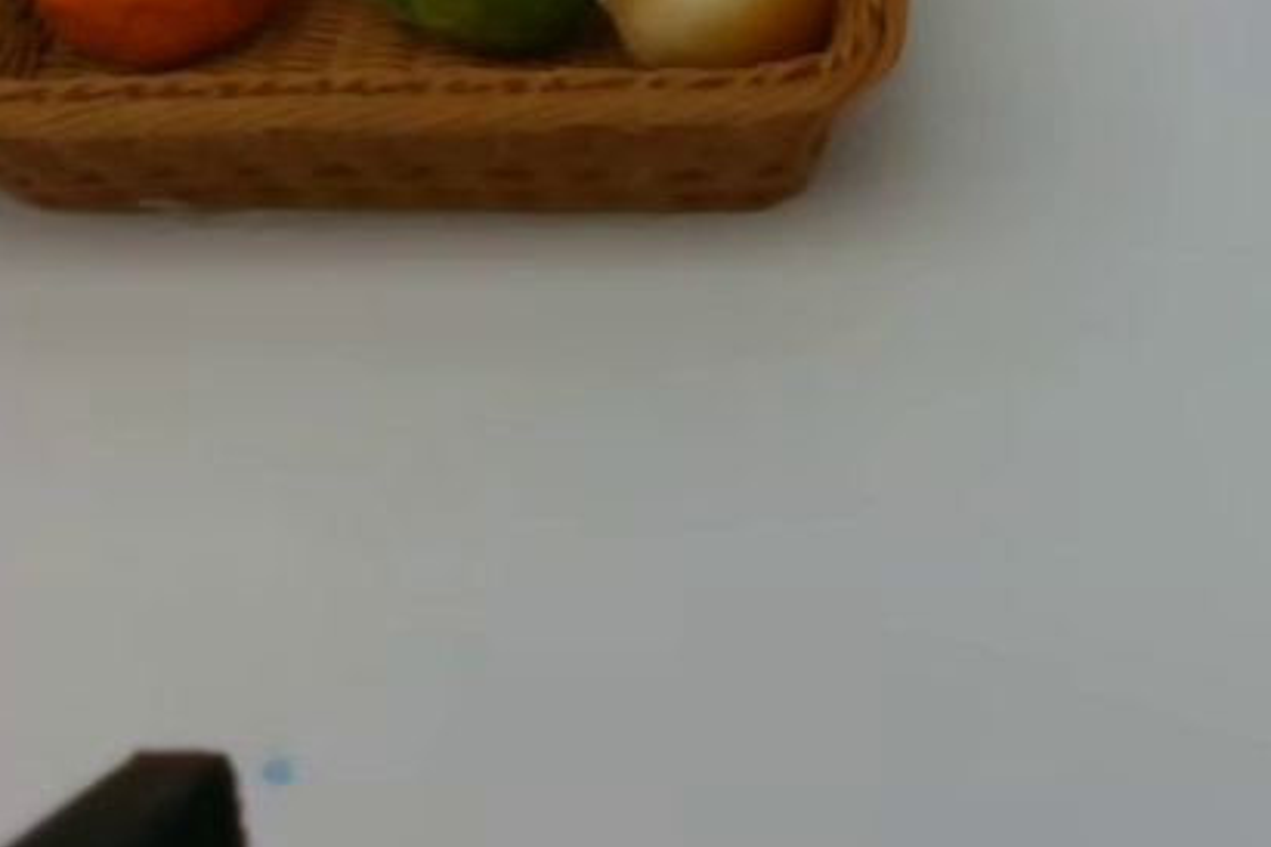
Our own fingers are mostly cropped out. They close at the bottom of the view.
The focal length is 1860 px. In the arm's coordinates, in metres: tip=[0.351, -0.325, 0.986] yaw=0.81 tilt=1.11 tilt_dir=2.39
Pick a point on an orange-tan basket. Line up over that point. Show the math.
Orange-tan basket: pixel (341, 109)
Going straight down, the gripper lands: below the picture
Gap right in the picture ≈ -0.146 m
Gap up in the picture ≈ 0.308 m
Picture right, in the arm's axes = (cos(yaw), sin(yaw)) = (cos(0.81), sin(0.81)) = (0.689, 0.724)
Picture up, in the arm's axes = (-sin(yaw), cos(yaw)) = (-0.724, 0.689)
Move = gap right · picture right + gap up · picture up = -0.146 · (0.689, 0.724) + 0.308 · (-0.724, 0.689) = (-0.324, 0.107) m
New position = tip + move = (0.351, -0.325) + (-0.324, 0.107) = (0.027, -0.218) m
Length of the move = √((-0.324)² + 0.107²) = 0.341 m
Lined up before the move (within 0.02 m)? 0.341 ≥ 0.02, so no
